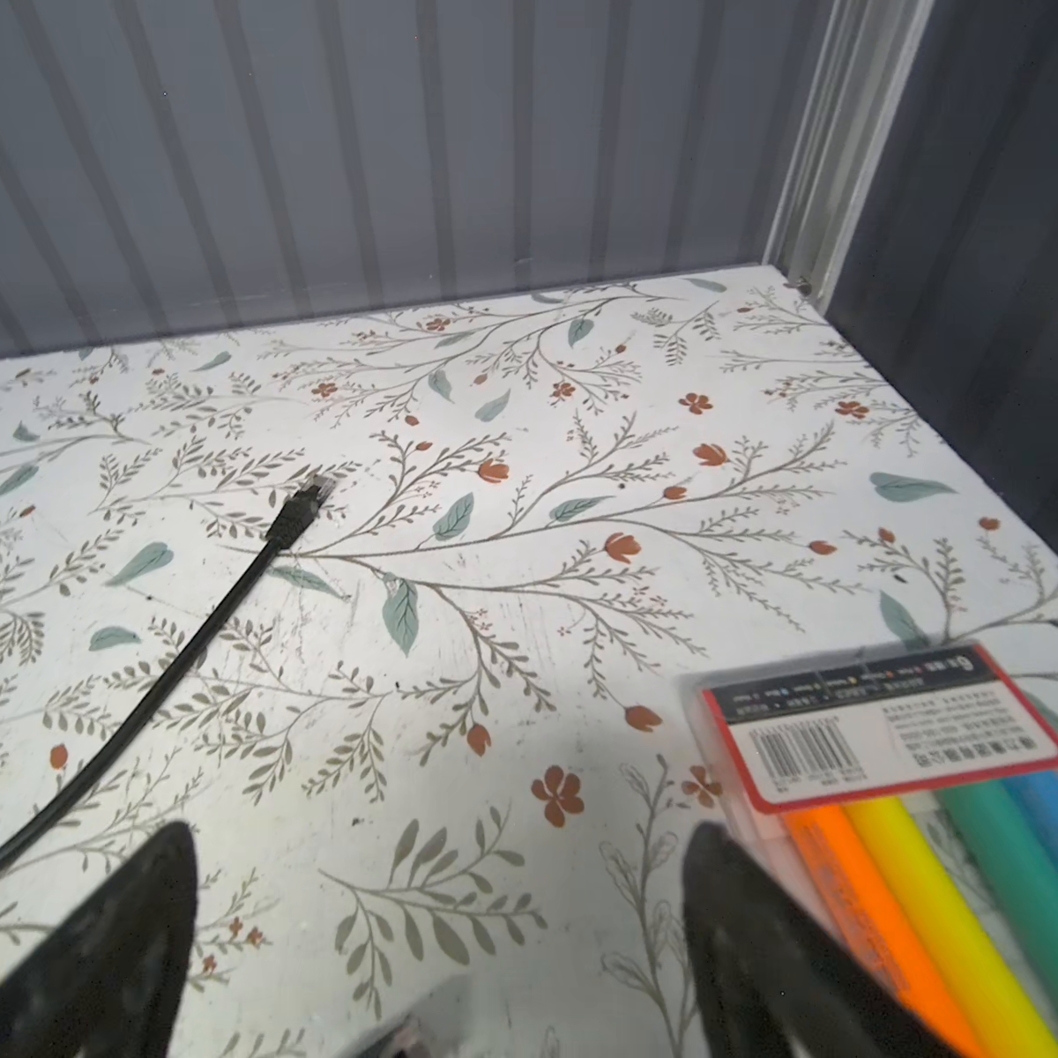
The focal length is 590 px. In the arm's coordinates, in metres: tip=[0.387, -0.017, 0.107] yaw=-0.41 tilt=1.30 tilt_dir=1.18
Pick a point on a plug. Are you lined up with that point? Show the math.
Plug: pixel (308, 499)
Spot straight below the gripper: (463, 1002)
Error right in the picture ≈ -0.068 m
Error up in the picture ≈ 0.184 m
Picture right, in the arm's axes = (cos(yaw), sin(yaw)) = (cos(-0.41), sin(-0.41)) = (0.917, -0.399)
Picture up, in the arm's axes = (-sin(yaw), cos(yaw)) = (0.399, 0.917)
Move = error right × picture right + error up × picture up = -0.068 × (0.917, -0.399) + 0.184 × (0.399, 0.917) = (0.011, 0.196) m
Target = tip + move = (0.387, -0.017) + (0.011, 0.196) = (0.398, 0.179) m
Distance to move = √(0.011² + 0.196²) = 0.196 m
Lined up (within 0.02 m)? 0.196 ≥ 0.02, so no
